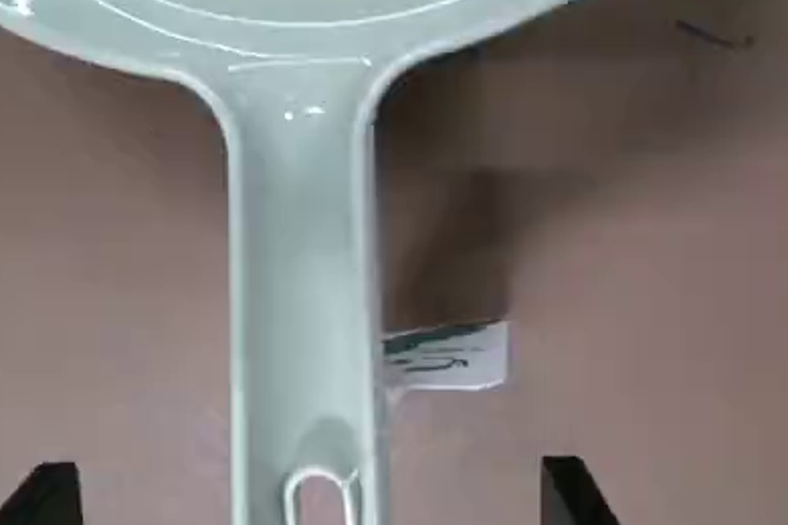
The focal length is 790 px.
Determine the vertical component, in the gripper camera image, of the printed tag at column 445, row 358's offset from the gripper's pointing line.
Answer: 0.1 centimetres up
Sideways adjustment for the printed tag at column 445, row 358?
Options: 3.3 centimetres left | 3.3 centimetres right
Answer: 3.3 centimetres right
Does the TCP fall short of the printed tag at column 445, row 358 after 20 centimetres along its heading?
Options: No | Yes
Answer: No
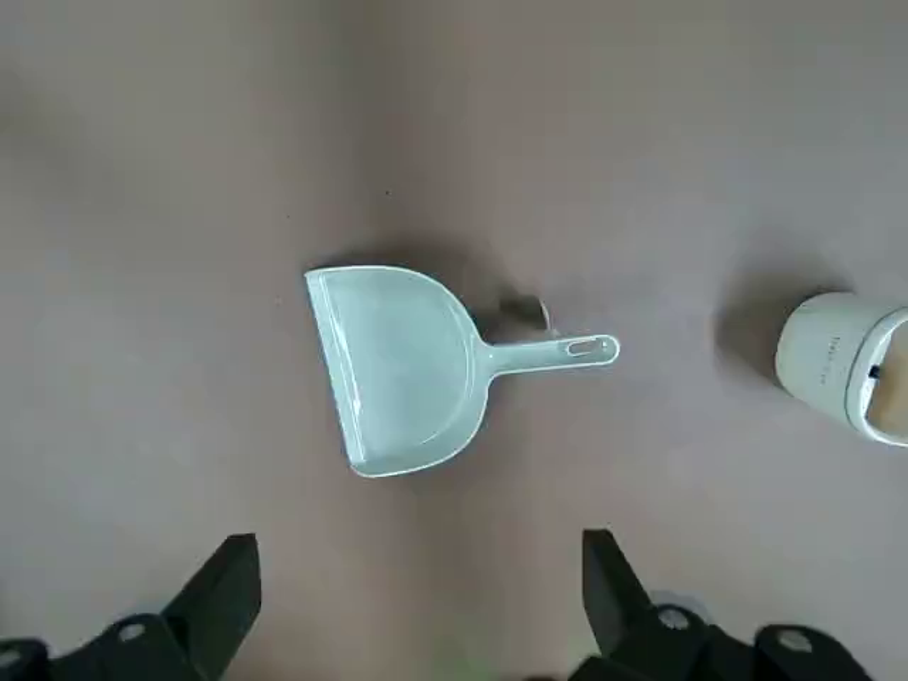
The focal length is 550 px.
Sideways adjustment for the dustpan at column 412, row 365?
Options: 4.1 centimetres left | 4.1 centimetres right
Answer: 4.1 centimetres left
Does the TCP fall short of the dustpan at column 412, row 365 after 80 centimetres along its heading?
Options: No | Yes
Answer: No
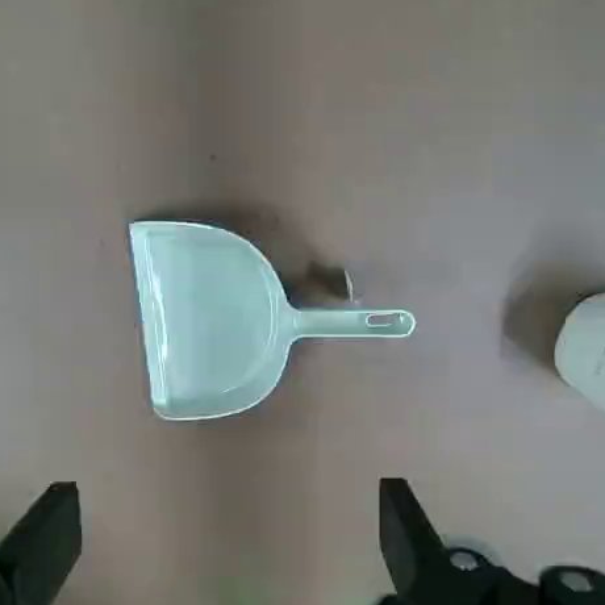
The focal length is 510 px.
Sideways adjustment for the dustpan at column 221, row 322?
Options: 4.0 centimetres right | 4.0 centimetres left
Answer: 4.0 centimetres left
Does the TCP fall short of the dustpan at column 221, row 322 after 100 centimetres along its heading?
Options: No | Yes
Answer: No
